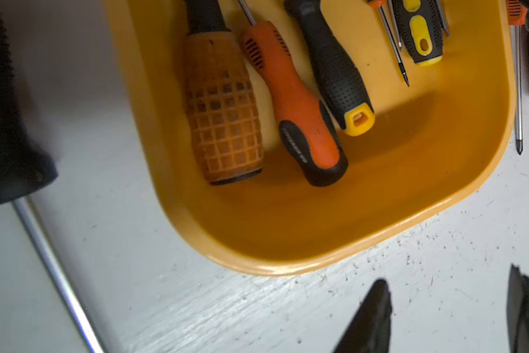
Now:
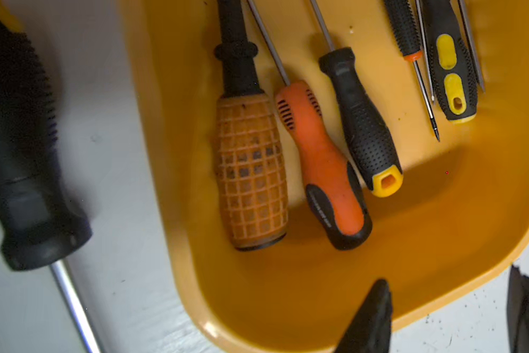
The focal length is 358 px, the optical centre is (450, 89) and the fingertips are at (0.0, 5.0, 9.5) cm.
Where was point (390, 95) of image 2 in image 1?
[357, 41]
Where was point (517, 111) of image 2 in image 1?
[480, 51]
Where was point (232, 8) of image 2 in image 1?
out of view
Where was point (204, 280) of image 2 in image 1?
[190, 204]
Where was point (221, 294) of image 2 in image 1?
[208, 217]
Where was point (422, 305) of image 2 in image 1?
[393, 224]
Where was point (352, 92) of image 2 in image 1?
[319, 32]
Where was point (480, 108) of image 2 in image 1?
[446, 52]
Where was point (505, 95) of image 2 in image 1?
[469, 37]
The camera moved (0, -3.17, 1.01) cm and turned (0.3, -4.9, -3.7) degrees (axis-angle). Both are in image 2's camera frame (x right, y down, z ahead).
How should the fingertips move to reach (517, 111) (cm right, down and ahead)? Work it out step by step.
Match in image 1: (480, 51)
Lens distortion: small, but non-square pixels can throw off triangulation
Estimated depth ≈ 19.7 cm
Right of the camera = (x - centre x) * depth / focal length = (517 - 450) * 19.7 / 358 = 3.7 cm
Down from the camera = (y - centre y) * depth / focal length = (111 - 89) * 19.7 / 358 = 1.2 cm
From the fingertips = (right, down, depth) - fingertips = (3.7, 1.2, 19.7) - (0.0, 5.0, 9.5) = (3.7, -3.8, 10.2) cm
Between the fingers? no
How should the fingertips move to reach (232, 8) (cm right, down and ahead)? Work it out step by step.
Match in image 1: out of view, so can't triangulate
Estimated depth ≈ 15.9 cm
Right of the camera ≈ -9.7 cm
Down from the camera ≈ -3.4 cm
From the fingertips = (right, down, depth) - fingertips = (-9.7, -3.4, 15.9) - (0.0, 5.0, 9.5) = (-9.7, -8.4, 6.4) cm
Between the fingers? no
